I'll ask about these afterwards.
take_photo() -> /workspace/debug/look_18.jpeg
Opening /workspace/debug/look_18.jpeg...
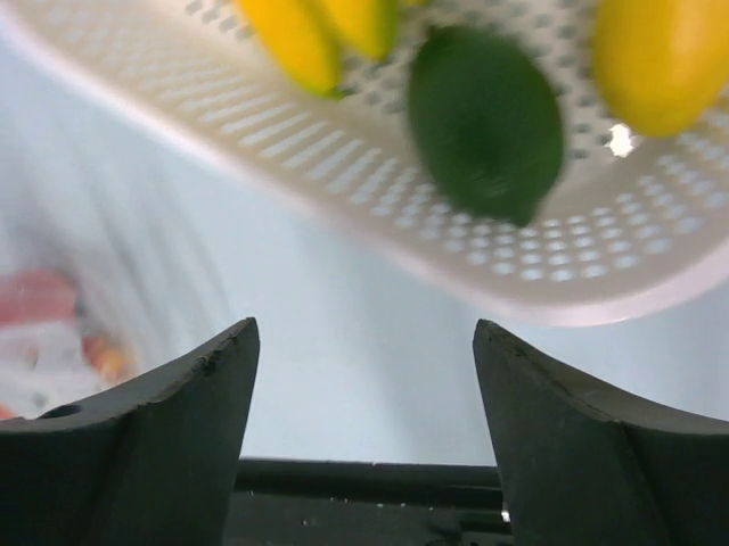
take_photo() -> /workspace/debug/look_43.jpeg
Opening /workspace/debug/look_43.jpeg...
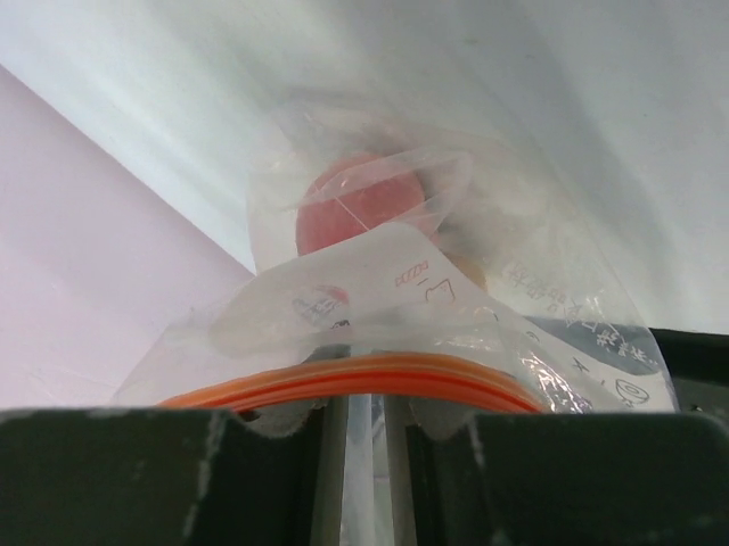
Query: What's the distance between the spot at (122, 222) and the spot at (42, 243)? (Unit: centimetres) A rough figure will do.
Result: I get 11 cm.
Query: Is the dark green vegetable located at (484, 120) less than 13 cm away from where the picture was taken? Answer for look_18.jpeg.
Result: nope
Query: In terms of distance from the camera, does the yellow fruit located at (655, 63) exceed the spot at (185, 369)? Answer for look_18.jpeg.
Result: yep
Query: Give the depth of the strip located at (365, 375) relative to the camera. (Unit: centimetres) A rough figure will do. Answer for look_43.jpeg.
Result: That's 9 cm.
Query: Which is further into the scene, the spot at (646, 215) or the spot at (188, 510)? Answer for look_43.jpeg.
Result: The spot at (646, 215) is the more distant one.
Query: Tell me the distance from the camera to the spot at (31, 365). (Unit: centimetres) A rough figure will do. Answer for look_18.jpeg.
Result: 36 cm or so.
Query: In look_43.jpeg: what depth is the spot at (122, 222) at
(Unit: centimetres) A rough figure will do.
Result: 70 cm, roughly.
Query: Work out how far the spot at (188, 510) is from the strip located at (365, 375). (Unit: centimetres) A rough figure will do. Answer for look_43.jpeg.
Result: Somewhere around 7 cm.
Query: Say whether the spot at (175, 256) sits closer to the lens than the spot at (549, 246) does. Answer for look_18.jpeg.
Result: nope
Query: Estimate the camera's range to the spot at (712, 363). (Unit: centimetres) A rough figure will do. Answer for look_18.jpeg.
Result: 24 cm or so.
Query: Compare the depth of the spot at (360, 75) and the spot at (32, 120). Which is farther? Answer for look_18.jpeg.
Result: The spot at (32, 120).
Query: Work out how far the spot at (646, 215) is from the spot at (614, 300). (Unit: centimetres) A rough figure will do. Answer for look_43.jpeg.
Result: My estimate is 4 cm.
